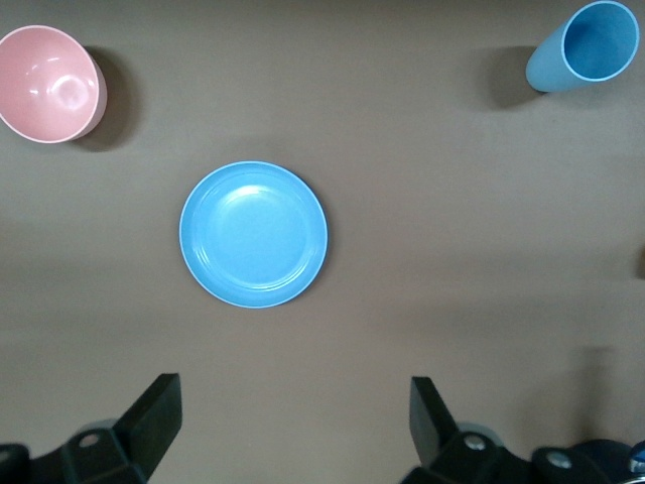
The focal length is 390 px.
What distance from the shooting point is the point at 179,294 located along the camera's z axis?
21.92 inches

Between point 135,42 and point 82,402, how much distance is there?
0.525 metres

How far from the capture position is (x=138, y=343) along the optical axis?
1.868 feet

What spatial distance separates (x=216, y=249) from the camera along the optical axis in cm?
53.9

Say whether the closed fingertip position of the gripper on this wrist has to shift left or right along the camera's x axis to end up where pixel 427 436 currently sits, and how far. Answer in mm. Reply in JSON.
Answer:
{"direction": "right", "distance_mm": 43}

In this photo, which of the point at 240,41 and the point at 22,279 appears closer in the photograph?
the point at 240,41

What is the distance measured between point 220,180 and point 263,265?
128 millimetres

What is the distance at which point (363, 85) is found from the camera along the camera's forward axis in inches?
19.98

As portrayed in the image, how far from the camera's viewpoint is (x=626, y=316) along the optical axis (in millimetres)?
545

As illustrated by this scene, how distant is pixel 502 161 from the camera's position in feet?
1.697

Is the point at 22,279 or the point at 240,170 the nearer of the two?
the point at 240,170

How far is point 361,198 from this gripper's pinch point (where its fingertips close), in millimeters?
390

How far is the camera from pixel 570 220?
0.526 m

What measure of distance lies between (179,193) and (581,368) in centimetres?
62.2

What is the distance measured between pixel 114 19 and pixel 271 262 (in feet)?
1.239

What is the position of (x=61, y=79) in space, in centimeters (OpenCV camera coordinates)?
(-34.2, -21.4, 50.2)

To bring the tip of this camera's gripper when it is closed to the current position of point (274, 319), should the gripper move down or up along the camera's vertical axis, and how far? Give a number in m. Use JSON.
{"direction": "down", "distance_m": 0.048}

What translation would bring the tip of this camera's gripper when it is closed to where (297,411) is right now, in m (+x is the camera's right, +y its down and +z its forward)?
(-0.030, 0.191, 0.416)

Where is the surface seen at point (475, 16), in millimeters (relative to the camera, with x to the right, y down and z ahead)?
(191, -289, 492)

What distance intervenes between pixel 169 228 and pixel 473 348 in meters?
0.462

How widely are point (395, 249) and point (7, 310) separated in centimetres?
57.0

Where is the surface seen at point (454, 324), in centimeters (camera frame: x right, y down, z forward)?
(18.3, 11.4, 55.3)

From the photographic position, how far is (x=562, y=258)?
1.753ft

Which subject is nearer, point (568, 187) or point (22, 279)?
point (568, 187)

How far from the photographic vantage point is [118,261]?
55.2cm
